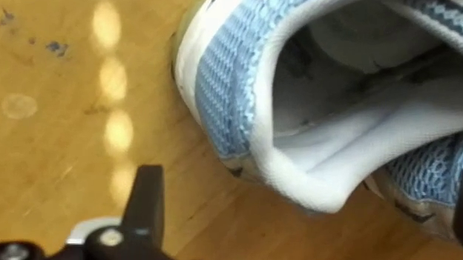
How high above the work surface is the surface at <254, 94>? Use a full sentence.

The surface at <254, 94> is 9.5cm above the work surface.

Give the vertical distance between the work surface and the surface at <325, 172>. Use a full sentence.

The surface at <325, 172> is 9.4cm above the work surface.

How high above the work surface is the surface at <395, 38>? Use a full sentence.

Relative to the work surface, the height of the surface at <395, 38> is 6.2cm.

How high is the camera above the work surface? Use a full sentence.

The camera is 26.4cm above the work surface.

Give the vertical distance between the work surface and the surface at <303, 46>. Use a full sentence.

Measured up from the work surface, the surface at <303, 46> is at 3.6cm.

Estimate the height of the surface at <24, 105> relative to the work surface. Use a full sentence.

Relative to the work surface, the height of the surface at <24, 105> is 0.0cm.

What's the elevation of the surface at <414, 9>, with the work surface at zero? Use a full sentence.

Relative to the work surface, the height of the surface at <414, 9> is 9.5cm.

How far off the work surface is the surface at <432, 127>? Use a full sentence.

Measured up from the work surface, the surface at <432, 127> is at 9.4cm.

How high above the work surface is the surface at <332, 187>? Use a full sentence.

Relative to the work surface, the height of the surface at <332, 187> is 10.0cm.

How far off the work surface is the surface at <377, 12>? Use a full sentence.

Relative to the work surface, the height of the surface at <377, 12> is 6.3cm.

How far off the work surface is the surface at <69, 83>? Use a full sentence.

The surface at <69, 83> is 0.0cm above the work surface.

